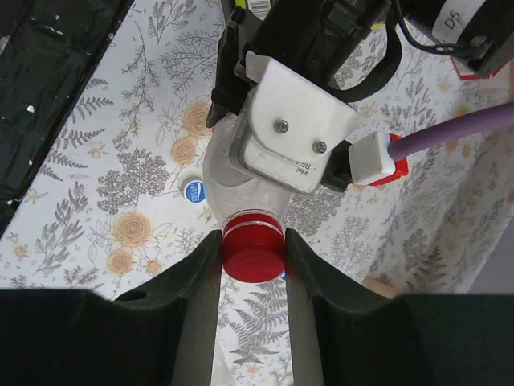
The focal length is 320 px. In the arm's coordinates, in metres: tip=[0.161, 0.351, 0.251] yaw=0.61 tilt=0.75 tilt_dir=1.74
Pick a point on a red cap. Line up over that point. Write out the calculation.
Red cap: at (253, 256)
Going straight down, the gripper lands at: (254, 237)
Error right in the picture ~ -0.004 m
Error up in the picture ~ -0.006 m
Picture right, in the arm's axes = (cos(yaw), sin(yaw)) = (cos(0.61), sin(0.61)) = (0.820, 0.573)
Picture up, in the arm's axes = (-sin(yaw), cos(yaw)) = (-0.573, 0.820)
Move = error right * picture right + error up * picture up = -0.004 * (0.820, 0.573) + (-0.006) * (-0.573, 0.820) = (0.000, -0.007) m
New position = tip + move = (0.161, 0.351) + (0.000, -0.007) = (0.161, 0.344) m
Length of the move = sqrt(0.000**2 + (-0.007)**2) = 0.007 m
Lined up already (within 0.02 m)? 0.007 < 0.02, so yes
